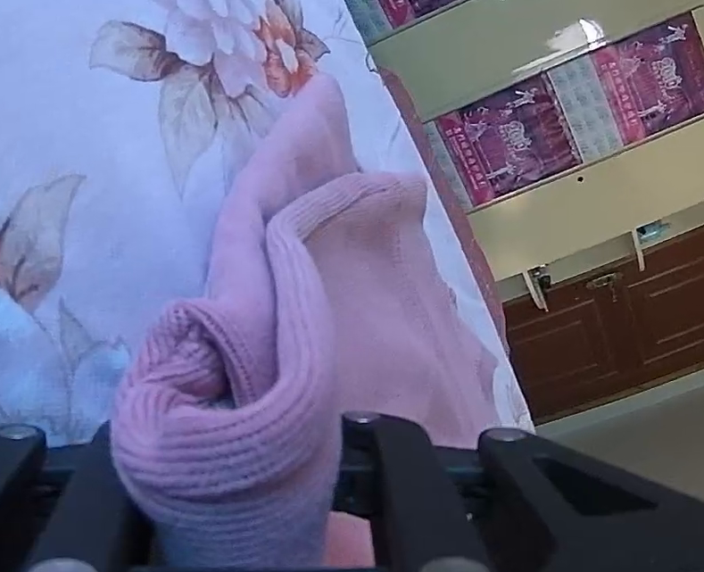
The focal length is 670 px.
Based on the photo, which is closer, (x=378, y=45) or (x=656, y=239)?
(x=378, y=45)

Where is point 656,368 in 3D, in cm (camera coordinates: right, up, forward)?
(163.2, -45.6, 328.3)

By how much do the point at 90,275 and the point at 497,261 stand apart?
101.95 inches

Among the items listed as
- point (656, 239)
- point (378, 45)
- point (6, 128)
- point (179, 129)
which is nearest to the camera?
point (6, 128)

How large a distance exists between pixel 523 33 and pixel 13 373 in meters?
2.37

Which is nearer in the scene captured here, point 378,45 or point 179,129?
point 179,129

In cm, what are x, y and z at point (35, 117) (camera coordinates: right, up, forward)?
(-6.2, 3.3, 11.7)

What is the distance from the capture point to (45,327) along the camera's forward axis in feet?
0.35

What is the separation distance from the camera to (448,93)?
233.1 centimetres

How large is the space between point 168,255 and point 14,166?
0.149 ft

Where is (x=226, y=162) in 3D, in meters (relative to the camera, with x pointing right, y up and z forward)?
(-0.036, 0.035, 0.187)

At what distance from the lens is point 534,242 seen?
2574 mm

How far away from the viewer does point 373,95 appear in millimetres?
353

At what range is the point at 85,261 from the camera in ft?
0.40

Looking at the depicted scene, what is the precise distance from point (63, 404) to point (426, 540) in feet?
0.23

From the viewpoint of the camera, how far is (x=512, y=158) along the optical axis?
241.8 centimetres

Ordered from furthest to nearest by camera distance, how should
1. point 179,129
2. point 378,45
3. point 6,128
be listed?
point 378,45, point 179,129, point 6,128

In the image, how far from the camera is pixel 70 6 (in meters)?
0.14

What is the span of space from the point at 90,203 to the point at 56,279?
2.2cm

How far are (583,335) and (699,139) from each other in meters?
1.26

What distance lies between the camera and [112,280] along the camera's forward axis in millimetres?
128

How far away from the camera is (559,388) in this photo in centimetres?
341.1

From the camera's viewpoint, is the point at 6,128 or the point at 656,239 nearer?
the point at 6,128
